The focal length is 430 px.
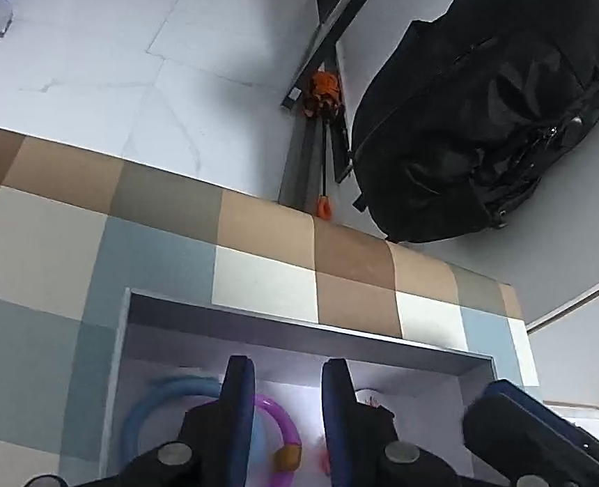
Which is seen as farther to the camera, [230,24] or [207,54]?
[230,24]

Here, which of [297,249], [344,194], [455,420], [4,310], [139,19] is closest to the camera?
[4,310]

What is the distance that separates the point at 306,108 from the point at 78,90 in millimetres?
569

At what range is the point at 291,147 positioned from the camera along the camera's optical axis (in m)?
1.03

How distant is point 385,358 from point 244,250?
0.340 feet

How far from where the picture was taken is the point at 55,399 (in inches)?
5.98

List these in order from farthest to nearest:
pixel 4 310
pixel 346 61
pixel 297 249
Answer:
pixel 346 61 → pixel 297 249 → pixel 4 310

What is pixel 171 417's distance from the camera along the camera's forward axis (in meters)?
0.17

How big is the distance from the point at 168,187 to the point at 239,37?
1.16 meters

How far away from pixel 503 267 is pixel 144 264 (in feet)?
1.50

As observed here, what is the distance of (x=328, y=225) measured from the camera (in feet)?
0.96

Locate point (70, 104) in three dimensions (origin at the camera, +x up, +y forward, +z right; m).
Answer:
(0.300, 0.780, -0.477)

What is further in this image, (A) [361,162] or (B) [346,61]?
(B) [346,61]

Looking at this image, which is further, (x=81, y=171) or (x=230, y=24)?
(x=230, y=24)

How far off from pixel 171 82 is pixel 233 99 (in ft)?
0.54

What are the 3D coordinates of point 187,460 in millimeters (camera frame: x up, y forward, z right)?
(-41, 72, -21)

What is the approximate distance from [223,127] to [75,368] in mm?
864

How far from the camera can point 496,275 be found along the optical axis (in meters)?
0.52

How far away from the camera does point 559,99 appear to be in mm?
352

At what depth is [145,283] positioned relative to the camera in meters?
0.21

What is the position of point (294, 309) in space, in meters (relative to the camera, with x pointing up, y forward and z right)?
(-0.038, 0.243, -0.003)

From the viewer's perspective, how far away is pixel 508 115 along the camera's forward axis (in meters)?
0.39

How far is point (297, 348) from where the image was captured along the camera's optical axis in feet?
0.58
